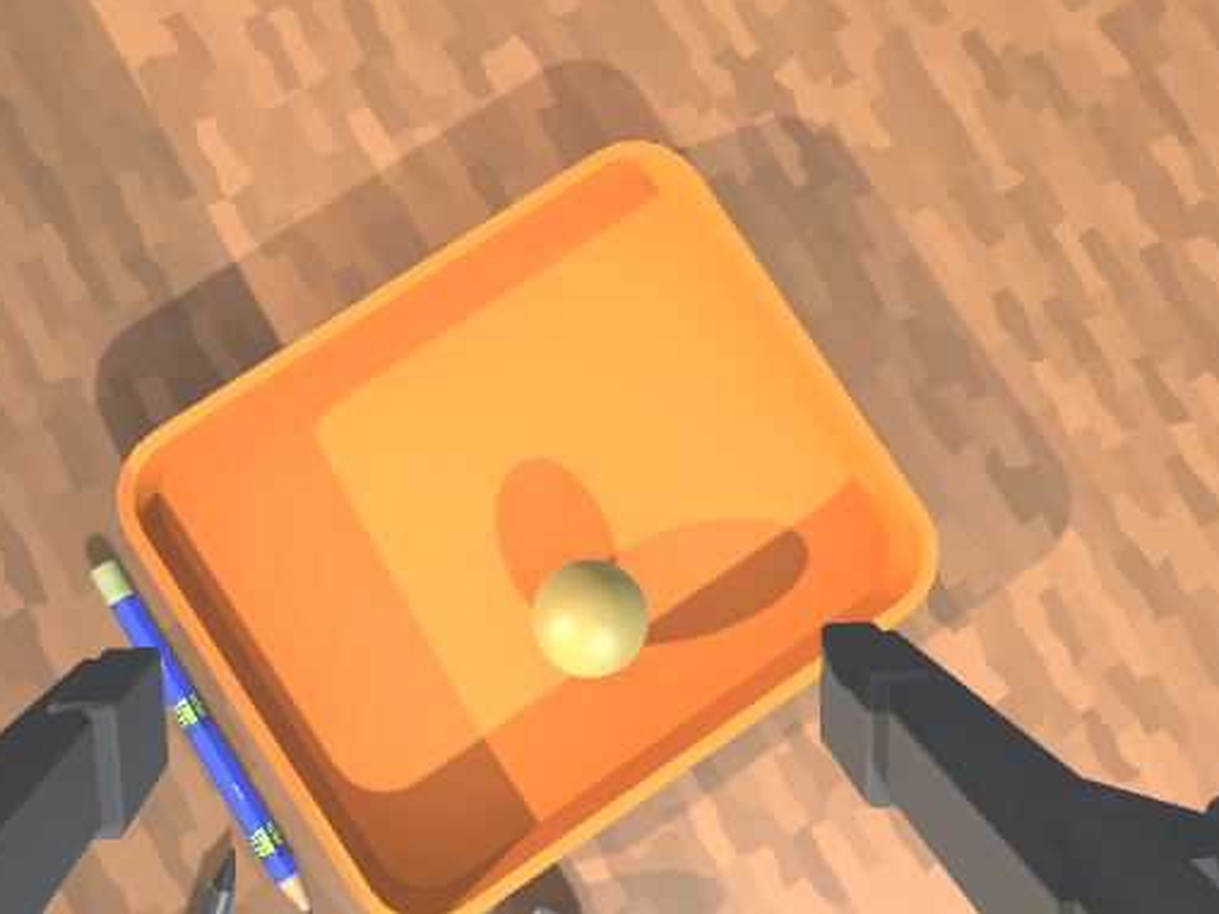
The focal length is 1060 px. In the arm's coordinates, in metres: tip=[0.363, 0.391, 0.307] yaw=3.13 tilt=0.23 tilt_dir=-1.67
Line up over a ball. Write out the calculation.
Ball: pixel (590, 619)
Going straight down, the gripper lands at: (478, 575)
Offset right in the picture ≈ 0.036 m
Offset up in the picture ≈ -0.013 m
Picture right, in the arm's axes = (cos(yaw), sin(yaw)) = (cos(3.13), sin(3.13)) = (-1.000, 0.012)
Picture up, in the arm's axes = (-sin(yaw), cos(yaw)) = (-0.012, -1.000)
Move = offset right × picture right + offset up × picture up = 0.036 × (-1.000, 0.012) + (-0.013) × (-0.012, -1.000) = (-0.036, 0.013) m
Goal = tip + move = (0.363, 0.391) + (-0.036, 0.013) = (0.327, 0.404) m
Distance to move = √((-0.036)² + 0.013²) = 0.038 m
Already lined up (within 0.02 m)? 0.038 ≥ 0.02, so no
